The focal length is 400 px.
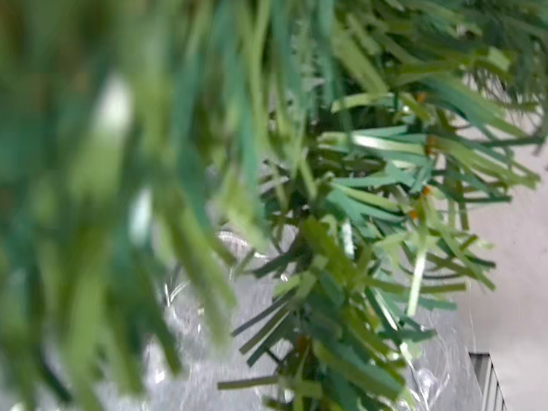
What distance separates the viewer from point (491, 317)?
0.537 meters

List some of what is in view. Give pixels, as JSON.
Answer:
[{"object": "low branch", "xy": [346, 354]}]

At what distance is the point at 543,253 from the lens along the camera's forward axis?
465mm

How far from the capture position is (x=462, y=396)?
0.453 metres

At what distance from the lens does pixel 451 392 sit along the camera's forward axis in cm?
42.6

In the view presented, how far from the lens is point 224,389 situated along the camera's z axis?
0.639 feet

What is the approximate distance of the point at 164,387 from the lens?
0.182 metres
